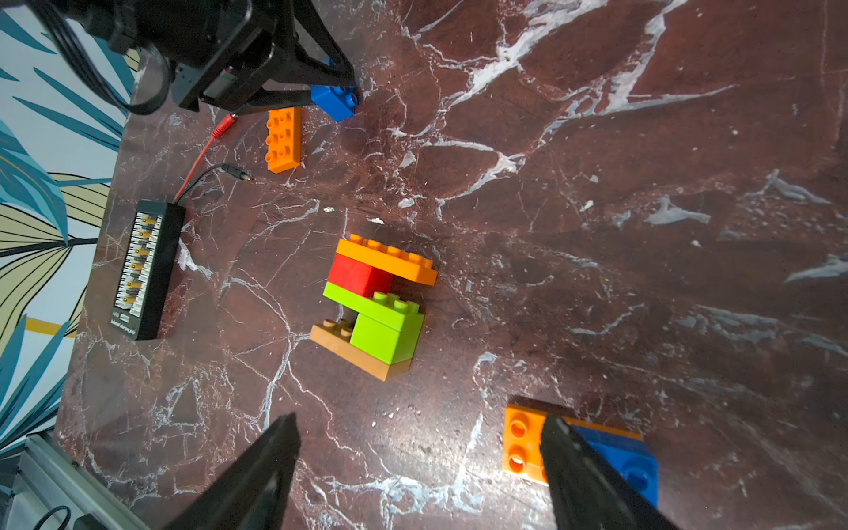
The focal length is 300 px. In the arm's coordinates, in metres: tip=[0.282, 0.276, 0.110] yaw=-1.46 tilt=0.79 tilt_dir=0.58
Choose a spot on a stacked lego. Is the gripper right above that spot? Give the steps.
Stacked lego: at (375, 307)
Where the gripper would land: (484, 384)
Gap right in the picture ≈ -0.059 m
Gap up in the picture ≈ 0.042 m
Picture right, in the arm's axes = (cos(yaw), sin(yaw)) = (cos(-1.46), sin(-1.46)) = (0.111, -0.994)
Picture up, in the arm's axes = (-sin(yaw), cos(yaw)) = (0.994, 0.111)
Move = gap right × picture right + gap up × picture up = -0.059 × (0.111, -0.994) + 0.042 × (0.994, 0.111) = (0.035, 0.063) m
Target = tip + move = (0.282, 0.276) + (0.035, 0.063) = (0.317, 0.339) m
Distance to move = √(0.035² + 0.063²) = 0.072 m
Lined up (within 0.02 m)? 0.072 ≥ 0.02, so no
